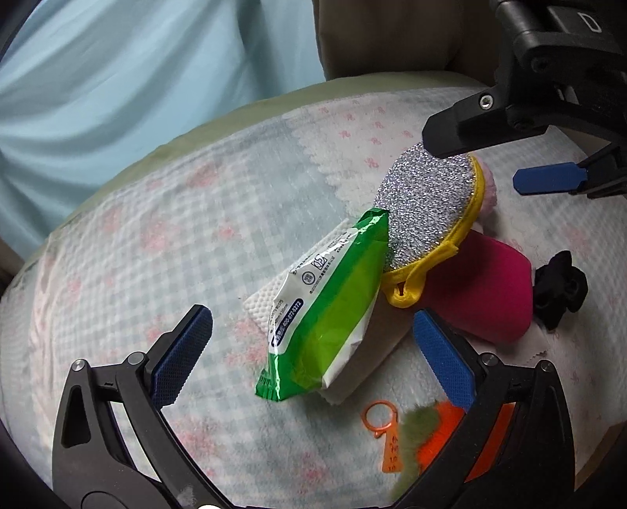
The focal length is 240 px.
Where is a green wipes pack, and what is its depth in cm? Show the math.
Location: (327, 309)
Endpoints: (279, 288), (369, 319)
Span in the image = sqrt((369 - 279)^2 + (319 - 288)^2) = 95 px
Physical span ≈ 4.5 cm
Distance from the camera = focal length * physical span / span in the image = 240 * 4.5 / 95 = 11.4 cm
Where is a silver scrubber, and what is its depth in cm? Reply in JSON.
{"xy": [429, 208], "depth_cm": 11.3}
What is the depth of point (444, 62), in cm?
41.7
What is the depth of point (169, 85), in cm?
42.5
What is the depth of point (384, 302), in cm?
15.6
